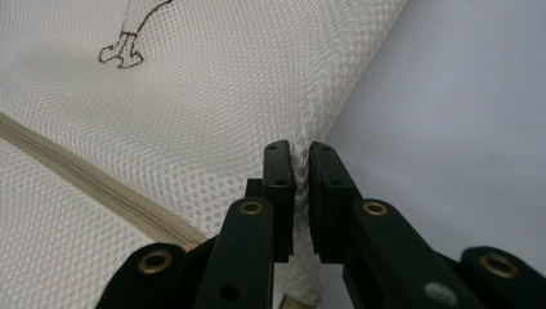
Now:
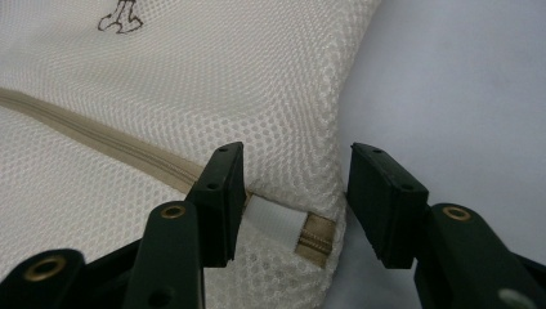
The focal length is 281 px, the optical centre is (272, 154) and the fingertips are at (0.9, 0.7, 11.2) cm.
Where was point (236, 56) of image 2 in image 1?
[231, 101]
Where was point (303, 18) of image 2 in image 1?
[294, 64]
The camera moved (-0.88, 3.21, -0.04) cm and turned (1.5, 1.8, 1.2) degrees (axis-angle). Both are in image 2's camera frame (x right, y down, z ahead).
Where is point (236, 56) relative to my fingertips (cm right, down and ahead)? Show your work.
Same point in image 1: (231, 101)
Lens distortion: small
With the camera's turn undone = (231, 101) rotated by (-1.5, -1.8, -1.2) degrees = (221, 109)
Parallax in y = 109 - 56 = 53 px
Pixels from centre = 109 - 154 = -45 px
Depth = (focal length * move down - pixels from centre * move ahead) / parallax = (281 * 3.21 - (-45) * (-0.04)) / 53 = (902.01 - 1.8) / 53 = 900.21 / 53 = 17.0 cm
Right of the camera = (x - centre x) * depth / focal length = (236 - 272) * 17.0 / 281 = -2.2 cm
Down from the camera = (y - centre y) * depth / focal length = (56 - 154) * 17.0 / 281 = -5.9 cm
Offset = (right, down, depth) - fingertips = (-2.2, -5.9, 17.0) - (0.9, 0.7, 11.2) = (-3.1, -6.6, 5.8) cm
Between the fingers? no
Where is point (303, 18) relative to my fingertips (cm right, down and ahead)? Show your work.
Same point in image 1: (294, 64)
Lens distortion: small
With the camera's turn undone = (294, 64) rotated by (-1.5, -1.8, -1.2) degrees = (283, 72)
Parallax in y = 72 - 18 = 54 px
Pixels from centre = 72 - 154 = -82 px
Depth = (focal length * move down - pixels from centre * move ahead) / parallax = (281 * 3.21 - (-82) * (-0.04)) / 54 = (902.01 - 3.28) / 54 = 898.73 / 54 = 16.6 cm
Right of the camera = (x - centre x) * depth / focal length = (303 - 272) * 16.6 / 281 = 1.8 cm
Down from the camera = (y - centre y) * depth / focal length = (18 - 154) * 16.6 / 281 = -8.0 cm
Offset = (right, down, depth) - fingertips = (1.8, -8.0, 16.6) - (0.9, 0.7, 11.2) = (0.9, -8.7, 5.4) cm
Between the fingers? no
